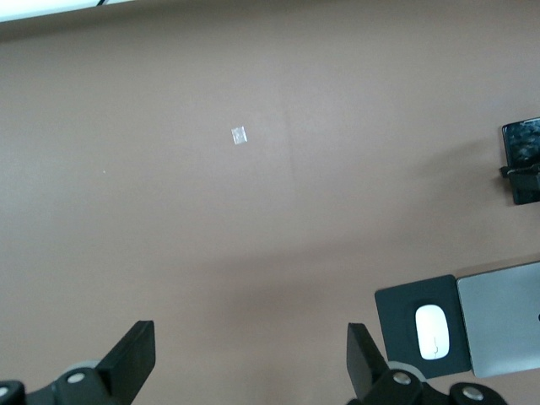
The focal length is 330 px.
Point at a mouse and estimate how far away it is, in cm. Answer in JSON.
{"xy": [432, 326], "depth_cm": 63.9}
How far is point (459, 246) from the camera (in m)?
0.637
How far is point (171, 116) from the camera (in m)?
0.633
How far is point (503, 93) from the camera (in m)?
0.607
